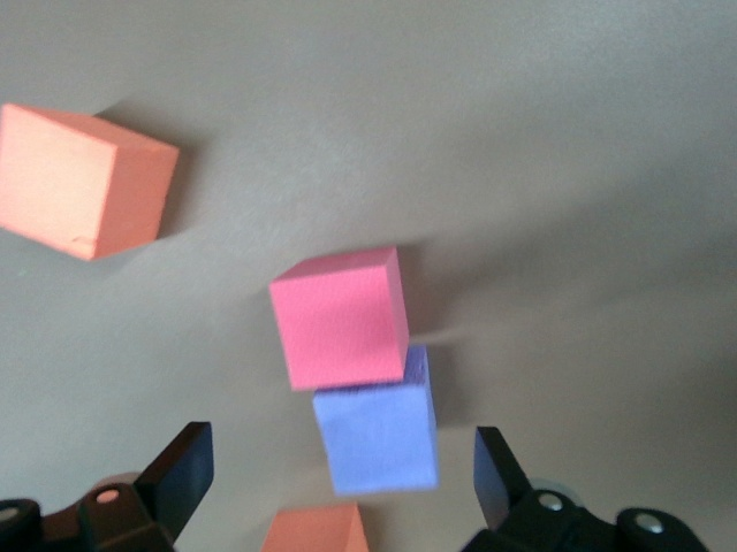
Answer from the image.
(1) fingertips to the lilac-purple cube at (x=379, y=435) under 4 centimeters? (yes/no)
Solution: no
(2) How close are the fingertips to the red cube at (x=340, y=316), distance-wise? Measure in centimetres. Digits only.
Solution: 7.5
